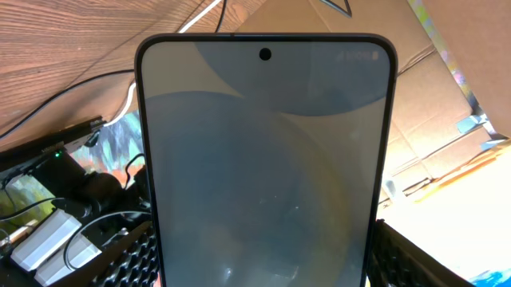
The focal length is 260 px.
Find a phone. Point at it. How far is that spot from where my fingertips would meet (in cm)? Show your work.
Where the fingertips would meet: pixel (253, 235), depth: about 9.5 cm
Phone: pixel (265, 106), depth: about 8.0 cm
Forward = object depth - fingertip depth = 8.0 - 9.5 = -1.5 cm
Right of the fingertips: about 0.4 cm
Down from the fingertips: about -4.5 cm
Straight-line distance = sqrt(forward^2 + right^2 + down^2) = sqrt((-1.5)^2 + 0.4^2 + (-4.5)^2) = 4.8 cm
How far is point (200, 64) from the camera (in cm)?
7.6
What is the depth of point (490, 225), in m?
0.96
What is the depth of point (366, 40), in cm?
7.2
